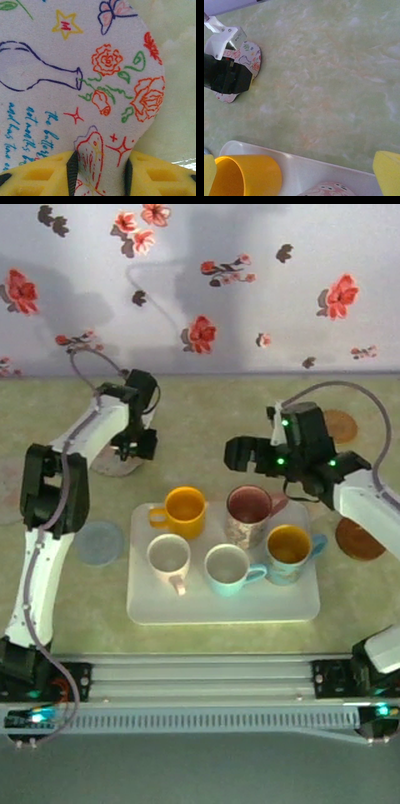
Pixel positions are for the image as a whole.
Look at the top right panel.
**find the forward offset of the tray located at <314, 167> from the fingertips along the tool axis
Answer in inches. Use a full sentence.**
Measured along the approach axis, the fingertips are short of the tray located at <314, 167> by 4.4 inches.

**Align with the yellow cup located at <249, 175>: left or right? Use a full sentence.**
Compared with the jaws, the yellow cup located at <249, 175> is off to the left.

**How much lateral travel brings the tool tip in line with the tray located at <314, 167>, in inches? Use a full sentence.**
I need to move sideways to line up with the tray located at <314, 167>, and the move is 1.4 inches right.

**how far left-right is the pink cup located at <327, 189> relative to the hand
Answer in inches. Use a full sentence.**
The lateral shift required before the jaws line up with the pink cup located at <327, 189> is 1.5 inches right.

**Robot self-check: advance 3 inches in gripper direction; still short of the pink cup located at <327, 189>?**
No

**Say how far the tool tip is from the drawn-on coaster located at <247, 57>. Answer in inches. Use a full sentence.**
Right now, the drawn-on coaster located at <247, 57> is 14.4 inches from the gripper tips.

